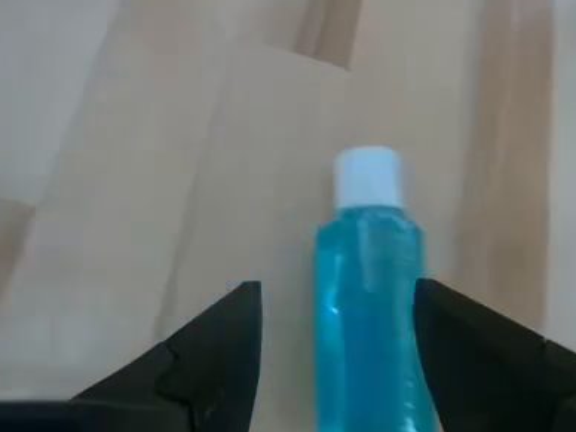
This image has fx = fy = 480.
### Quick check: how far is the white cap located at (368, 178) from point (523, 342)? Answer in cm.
About 8.4 centimetres apart.

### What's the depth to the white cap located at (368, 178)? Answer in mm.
Depth: 151 millimetres.

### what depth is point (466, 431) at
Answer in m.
Maybe 0.081 metres.

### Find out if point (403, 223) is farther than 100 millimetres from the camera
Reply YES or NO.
YES

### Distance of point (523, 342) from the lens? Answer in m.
I'd say 0.073 metres.

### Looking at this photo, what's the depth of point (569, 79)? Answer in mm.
The depth is 204 millimetres.

